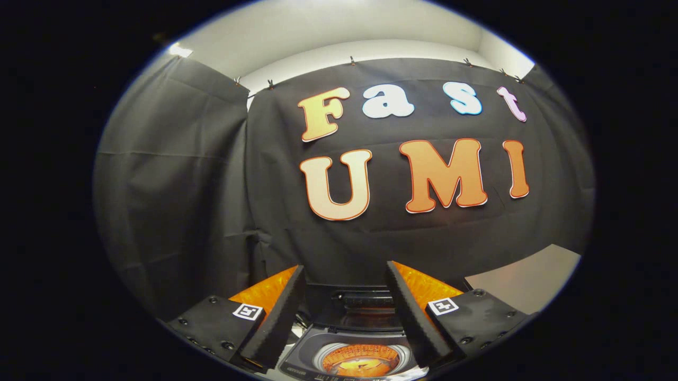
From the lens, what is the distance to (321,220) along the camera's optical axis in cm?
78.6

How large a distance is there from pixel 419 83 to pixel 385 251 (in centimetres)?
99.3

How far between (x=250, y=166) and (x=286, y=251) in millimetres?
531

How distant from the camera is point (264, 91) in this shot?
935mm

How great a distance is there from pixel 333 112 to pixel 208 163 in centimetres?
65.9

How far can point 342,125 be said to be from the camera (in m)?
0.767

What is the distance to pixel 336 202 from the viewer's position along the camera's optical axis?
761mm

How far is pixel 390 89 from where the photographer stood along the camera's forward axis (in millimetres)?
710

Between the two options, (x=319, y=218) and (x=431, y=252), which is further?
(x=319, y=218)

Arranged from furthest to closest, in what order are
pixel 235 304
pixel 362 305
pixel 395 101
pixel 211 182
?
pixel 395 101
pixel 211 182
pixel 362 305
pixel 235 304

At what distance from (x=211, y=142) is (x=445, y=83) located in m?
1.241

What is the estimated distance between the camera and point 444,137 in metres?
0.628

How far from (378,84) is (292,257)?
1148 mm

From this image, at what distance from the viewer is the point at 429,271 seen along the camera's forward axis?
0.622m

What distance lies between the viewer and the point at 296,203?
0.822 meters

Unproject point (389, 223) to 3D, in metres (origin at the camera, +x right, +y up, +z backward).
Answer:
(0.188, -0.120, -0.688)

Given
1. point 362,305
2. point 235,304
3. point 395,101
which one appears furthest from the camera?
point 395,101

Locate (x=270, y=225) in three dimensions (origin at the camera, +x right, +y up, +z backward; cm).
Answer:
(-35.4, -15.5, -78.9)

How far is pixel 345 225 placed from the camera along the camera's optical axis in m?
0.748

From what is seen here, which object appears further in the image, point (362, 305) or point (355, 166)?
point (355, 166)

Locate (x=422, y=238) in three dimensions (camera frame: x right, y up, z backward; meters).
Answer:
(0.327, -0.195, -0.642)

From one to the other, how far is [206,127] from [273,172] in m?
0.454

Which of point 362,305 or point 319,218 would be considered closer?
point 362,305
